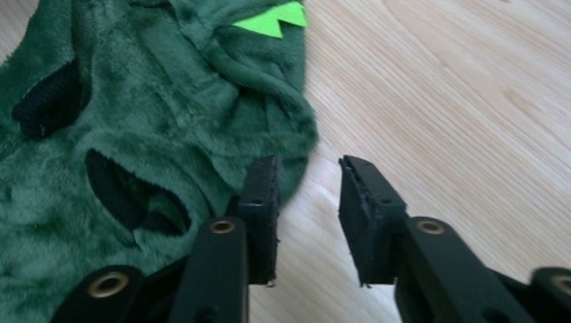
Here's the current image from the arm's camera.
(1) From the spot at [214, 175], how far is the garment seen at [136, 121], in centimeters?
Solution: The distance is about 5.1 centimeters.
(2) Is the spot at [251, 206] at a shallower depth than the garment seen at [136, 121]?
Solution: yes
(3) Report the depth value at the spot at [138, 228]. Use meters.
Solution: Depth: 0.100 meters.
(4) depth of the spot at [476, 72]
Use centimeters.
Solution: I'd estimate 16.1 centimeters.
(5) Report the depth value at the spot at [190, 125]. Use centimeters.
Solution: 13.4 centimeters, roughly.
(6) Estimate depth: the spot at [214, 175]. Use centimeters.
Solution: About 11.5 centimeters from the camera.
